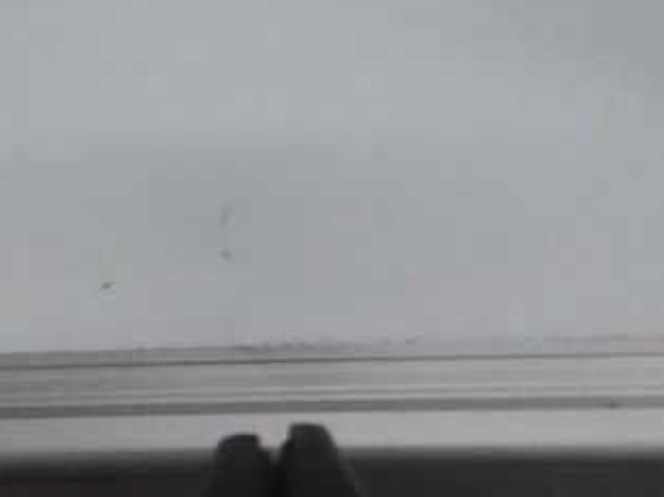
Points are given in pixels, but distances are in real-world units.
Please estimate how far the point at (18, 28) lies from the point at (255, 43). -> Around 4.5 cm, point to point.
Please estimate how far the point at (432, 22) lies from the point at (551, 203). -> Around 4.0 cm, point to point.
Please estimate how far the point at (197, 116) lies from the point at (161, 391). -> Around 5.0 cm, point to point.
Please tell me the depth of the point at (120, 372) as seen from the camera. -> Looks like 18.1 cm.
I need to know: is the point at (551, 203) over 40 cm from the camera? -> No.
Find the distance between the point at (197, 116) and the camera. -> Close to 19.0 cm.
